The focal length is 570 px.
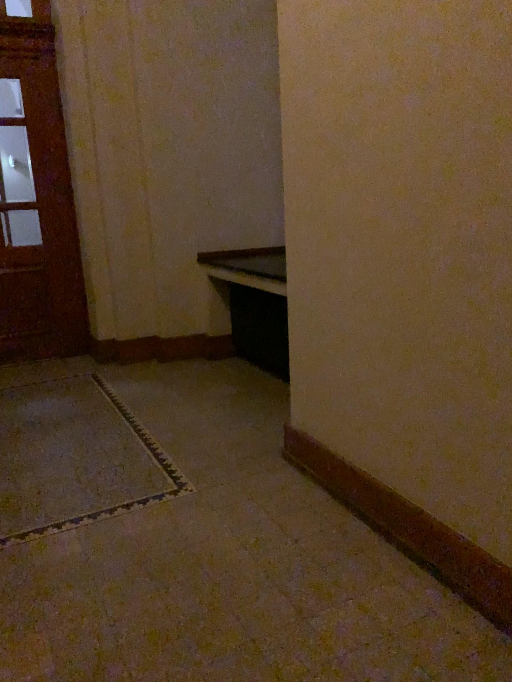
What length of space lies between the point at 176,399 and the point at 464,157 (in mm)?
2848

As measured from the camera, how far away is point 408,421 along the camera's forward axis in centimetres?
221

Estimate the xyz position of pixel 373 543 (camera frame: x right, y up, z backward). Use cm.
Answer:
(49, -86, -234)

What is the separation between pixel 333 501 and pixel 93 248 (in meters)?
3.23

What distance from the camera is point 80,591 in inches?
84.2

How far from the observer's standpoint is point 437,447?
208 centimetres

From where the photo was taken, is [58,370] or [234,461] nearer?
[234,461]

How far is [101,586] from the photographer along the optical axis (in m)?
2.16

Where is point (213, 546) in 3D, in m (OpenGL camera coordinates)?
(-0.17, -0.89, -2.38)

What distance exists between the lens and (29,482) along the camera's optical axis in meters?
2.99

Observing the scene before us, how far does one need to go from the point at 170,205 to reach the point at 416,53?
3.28m

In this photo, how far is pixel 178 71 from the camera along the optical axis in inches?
183

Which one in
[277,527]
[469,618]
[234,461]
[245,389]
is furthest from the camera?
[245,389]

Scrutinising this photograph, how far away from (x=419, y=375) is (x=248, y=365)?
2.73 meters

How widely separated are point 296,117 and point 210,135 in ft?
8.00

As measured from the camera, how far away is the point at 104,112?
463 centimetres

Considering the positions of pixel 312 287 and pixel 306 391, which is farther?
pixel 306 391

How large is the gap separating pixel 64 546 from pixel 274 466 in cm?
114

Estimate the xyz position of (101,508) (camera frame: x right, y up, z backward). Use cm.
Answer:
(-73, -83, -270)

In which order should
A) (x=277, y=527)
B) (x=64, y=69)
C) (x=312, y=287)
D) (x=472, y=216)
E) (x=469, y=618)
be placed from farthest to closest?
1. (x=64, y=69)
2. (x=312, y=287)
3. (x=277, y=527)
4. (x=469, y=618)
5. (x=472, y=216)

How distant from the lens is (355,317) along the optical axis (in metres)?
2.42

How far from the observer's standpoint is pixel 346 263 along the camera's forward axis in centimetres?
242

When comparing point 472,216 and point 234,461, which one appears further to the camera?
point 234,461
